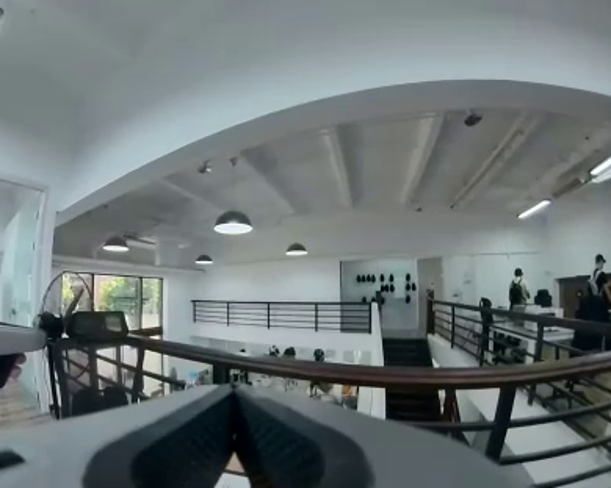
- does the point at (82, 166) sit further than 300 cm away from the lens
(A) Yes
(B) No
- B
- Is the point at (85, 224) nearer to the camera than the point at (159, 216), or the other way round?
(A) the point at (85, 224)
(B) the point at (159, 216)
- A
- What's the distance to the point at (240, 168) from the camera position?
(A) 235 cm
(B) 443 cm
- B
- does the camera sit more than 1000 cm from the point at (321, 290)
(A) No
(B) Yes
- A
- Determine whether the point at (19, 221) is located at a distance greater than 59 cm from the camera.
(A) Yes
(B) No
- A
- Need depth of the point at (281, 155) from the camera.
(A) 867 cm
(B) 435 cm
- B
